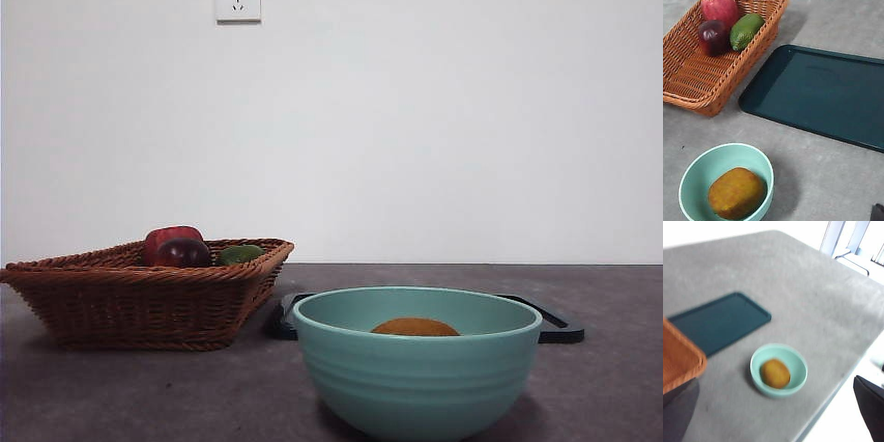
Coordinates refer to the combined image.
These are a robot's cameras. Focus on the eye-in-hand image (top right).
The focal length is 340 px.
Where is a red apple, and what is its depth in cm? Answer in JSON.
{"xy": [720, 7], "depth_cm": 63.6}
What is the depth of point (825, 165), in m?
0.454
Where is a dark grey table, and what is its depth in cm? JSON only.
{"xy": [860, 180], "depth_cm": 42.8}
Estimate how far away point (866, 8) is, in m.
0.633
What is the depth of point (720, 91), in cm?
51.4
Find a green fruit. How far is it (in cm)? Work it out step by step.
Position in the image: (746, 30)
Opposite edges: (731, 47), (757, 14)
Span in pixels = sqrt((757 - 731)**2 + (47 - 14)**2) = 42 px
Actual span ~ 7.6 cm
Depth = focal length * actual span / span in pixels = 340 * 7.6 / 42 = 61.5 cm
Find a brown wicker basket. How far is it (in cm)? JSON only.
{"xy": [697, 66], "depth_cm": 64.5}
